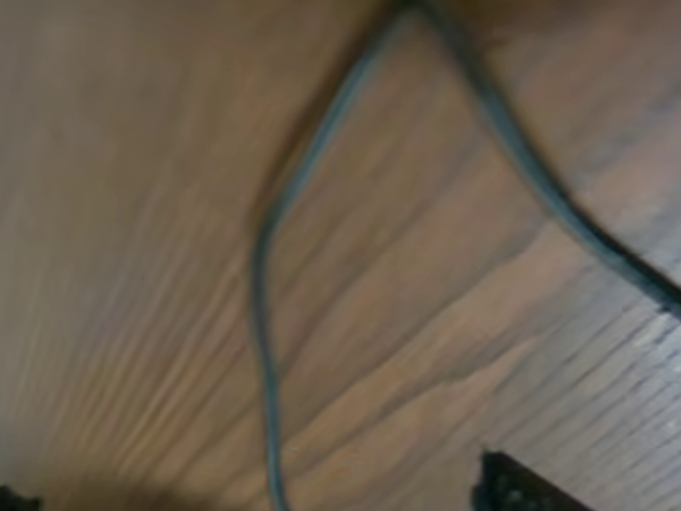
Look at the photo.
depth from camera for the spot at pixel [637, 274]
(in millimeters) Roughly is fine.
=> ~180 mm
From this vantage point, how far off is the spot at pixel [564, 333] in millimeters? Roughly is fine.
=> ~192 mm
Is the spot at pixel [671, 140] nearer to the point the photo was taken from than the spot at pixel [61, 414]? Answer yes or no.
=> yes
